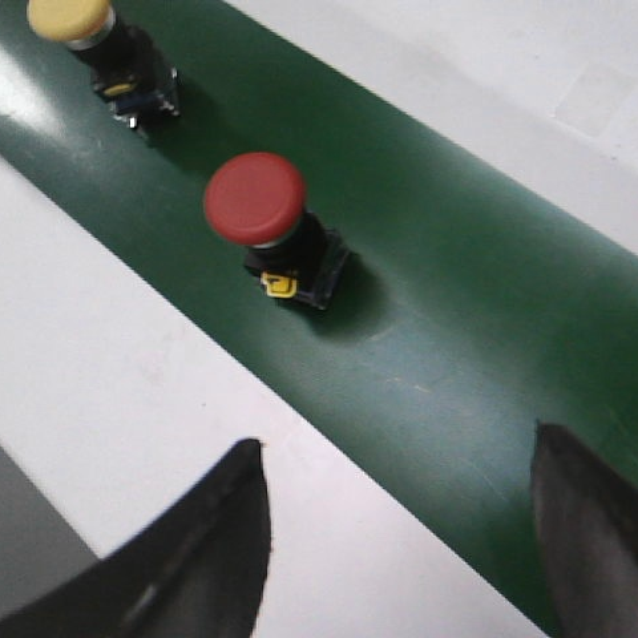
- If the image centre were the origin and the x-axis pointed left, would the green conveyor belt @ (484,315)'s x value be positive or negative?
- negative
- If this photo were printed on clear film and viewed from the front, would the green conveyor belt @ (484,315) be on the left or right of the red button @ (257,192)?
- right
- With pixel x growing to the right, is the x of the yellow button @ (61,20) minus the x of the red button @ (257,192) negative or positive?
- negative
